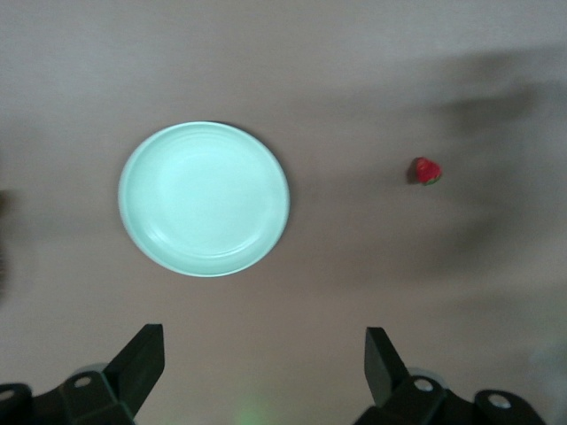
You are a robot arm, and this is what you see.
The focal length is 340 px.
> If this photo were mirrored left to right, would the small red strawberry at [428, 172] end up on the left half?
(A) no
(B) yes
B
> If you counted objects on each side of the photo's vertical midline, which side's count, right or left, would leave out the small red strawberry at [428, 172]?
(A) right
(B) left
B
